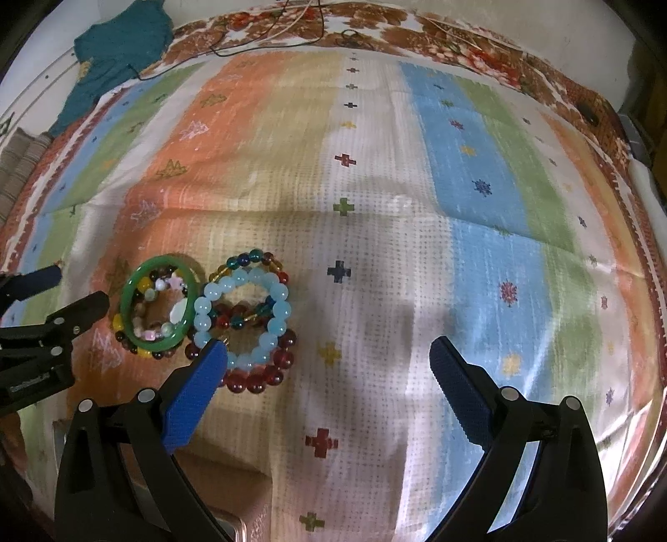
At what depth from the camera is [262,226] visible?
190mm

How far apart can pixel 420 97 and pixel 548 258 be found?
0.883ft

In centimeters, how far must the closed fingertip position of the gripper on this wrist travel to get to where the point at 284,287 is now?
5.2

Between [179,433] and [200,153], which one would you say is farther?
[200,153]

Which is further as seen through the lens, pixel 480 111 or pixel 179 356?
pixel 480 111

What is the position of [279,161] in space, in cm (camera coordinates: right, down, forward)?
(-4.9, -10.2, 21.9)

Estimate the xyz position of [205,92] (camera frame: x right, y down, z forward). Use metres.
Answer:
(-0.194, -0.274, 0.283)

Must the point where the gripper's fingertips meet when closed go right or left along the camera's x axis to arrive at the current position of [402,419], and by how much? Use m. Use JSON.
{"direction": "right", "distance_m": 0.043}

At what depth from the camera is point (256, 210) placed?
198mm

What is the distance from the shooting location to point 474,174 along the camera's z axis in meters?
0.226

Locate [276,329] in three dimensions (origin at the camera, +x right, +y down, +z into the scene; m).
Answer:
(-0.034, 0.035, 0.150)

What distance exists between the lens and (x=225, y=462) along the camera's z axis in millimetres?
125

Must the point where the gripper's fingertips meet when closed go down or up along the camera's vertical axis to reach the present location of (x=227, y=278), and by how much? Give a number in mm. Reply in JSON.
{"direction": "up", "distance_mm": 32}

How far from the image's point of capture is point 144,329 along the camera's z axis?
14.6 cm

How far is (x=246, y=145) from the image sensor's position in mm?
231

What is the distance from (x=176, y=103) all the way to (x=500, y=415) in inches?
18.67

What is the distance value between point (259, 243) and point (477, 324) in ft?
0.565

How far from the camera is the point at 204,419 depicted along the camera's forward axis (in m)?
0.136

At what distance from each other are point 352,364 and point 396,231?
10.2 cm

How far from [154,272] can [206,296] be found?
0.068m

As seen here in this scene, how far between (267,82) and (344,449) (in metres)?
0.427

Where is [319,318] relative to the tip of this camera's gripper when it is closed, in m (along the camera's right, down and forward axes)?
(-0.009, -0.007, 0.036)

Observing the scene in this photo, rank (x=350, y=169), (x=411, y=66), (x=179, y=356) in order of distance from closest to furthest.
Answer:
(x=179, y=356)
(x=350, y=169)
(x=411, y=66)

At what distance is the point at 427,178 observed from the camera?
0.711 feet

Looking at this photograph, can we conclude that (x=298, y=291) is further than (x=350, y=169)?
No

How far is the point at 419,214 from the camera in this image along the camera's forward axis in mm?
190

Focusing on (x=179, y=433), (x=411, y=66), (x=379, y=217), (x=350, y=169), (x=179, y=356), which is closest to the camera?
(x=179, y=433)
